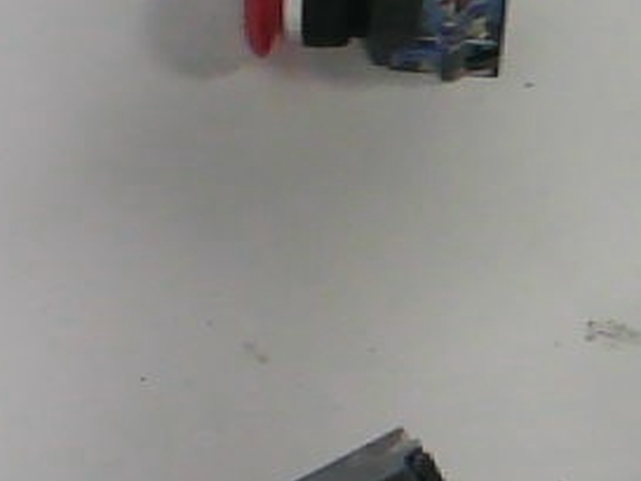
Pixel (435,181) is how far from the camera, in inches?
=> Roughly 12.8 in.
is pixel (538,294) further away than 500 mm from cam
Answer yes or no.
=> No.
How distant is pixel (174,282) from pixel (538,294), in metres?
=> Roughly 0.104 m.
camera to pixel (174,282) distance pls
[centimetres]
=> Roughly 33.3 cm.
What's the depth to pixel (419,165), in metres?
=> Roughly 0.327 m.
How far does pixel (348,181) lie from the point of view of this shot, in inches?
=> Roughly 13.0 in.
